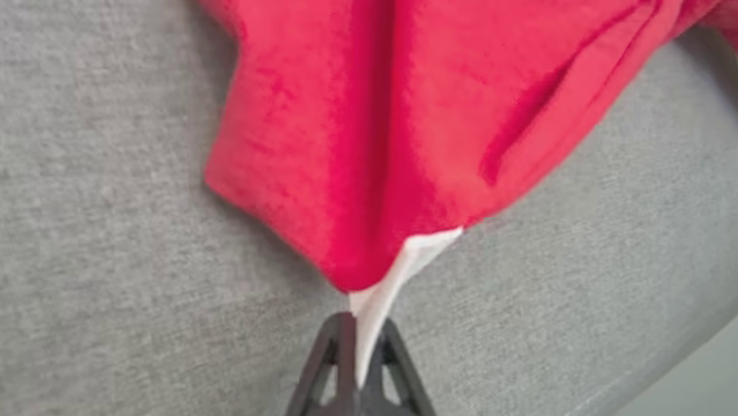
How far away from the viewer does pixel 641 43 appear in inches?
7.00

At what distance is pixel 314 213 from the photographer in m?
0.114

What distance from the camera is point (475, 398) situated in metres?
0.149

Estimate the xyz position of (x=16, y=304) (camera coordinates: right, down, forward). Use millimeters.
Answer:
(-62, 17, 96)

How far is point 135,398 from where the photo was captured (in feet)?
0.337

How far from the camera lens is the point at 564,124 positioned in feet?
0.498

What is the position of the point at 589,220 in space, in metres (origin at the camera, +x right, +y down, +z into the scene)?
(0.076, 0.004, 0.195)

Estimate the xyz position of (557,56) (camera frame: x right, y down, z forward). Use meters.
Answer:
(0.052, -0.041, 0.161)

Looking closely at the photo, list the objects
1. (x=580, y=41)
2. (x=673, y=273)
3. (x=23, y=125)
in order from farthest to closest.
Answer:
(x=673, y=273), (x=580, y=41), (x=23, y=125)

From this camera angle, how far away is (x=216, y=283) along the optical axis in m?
0.118

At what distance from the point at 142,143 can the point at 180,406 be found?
5.4 centimetres

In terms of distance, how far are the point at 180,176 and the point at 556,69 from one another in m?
0.104

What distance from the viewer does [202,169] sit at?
0.402ft

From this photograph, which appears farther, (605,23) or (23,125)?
(605,23)

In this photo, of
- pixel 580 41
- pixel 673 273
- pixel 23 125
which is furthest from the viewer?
pixel 673 273

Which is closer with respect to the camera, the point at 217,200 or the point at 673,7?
the point at 217,200

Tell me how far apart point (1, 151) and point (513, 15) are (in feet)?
0.404

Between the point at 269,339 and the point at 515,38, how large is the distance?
10.0 centimetres

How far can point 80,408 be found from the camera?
97mm

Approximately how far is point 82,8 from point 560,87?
4.53 inches

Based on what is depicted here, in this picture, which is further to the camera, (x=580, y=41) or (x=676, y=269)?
(x=676, y=269)

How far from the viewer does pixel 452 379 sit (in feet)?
0.478

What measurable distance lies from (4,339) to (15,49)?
0.053 metres
